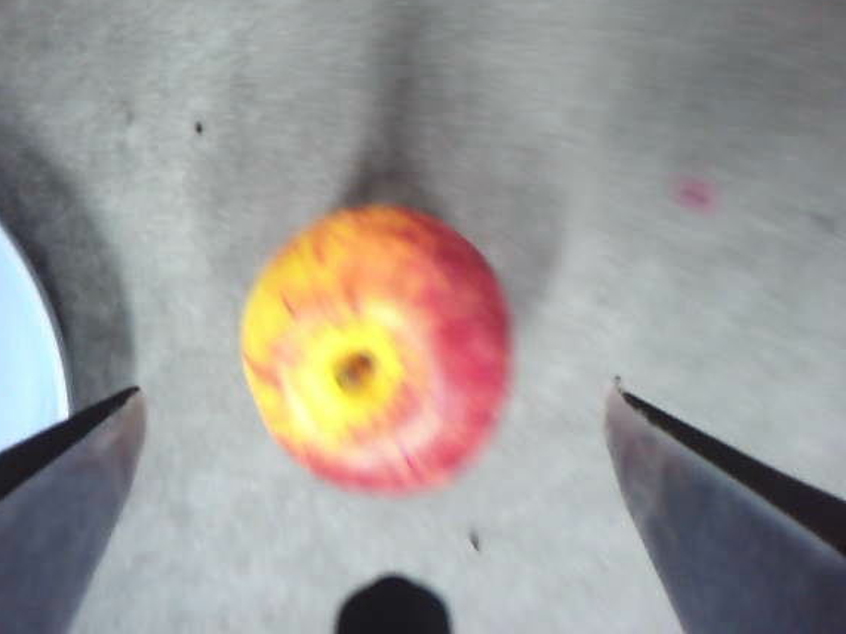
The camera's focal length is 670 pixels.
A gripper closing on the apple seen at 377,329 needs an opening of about 2.7 inches.
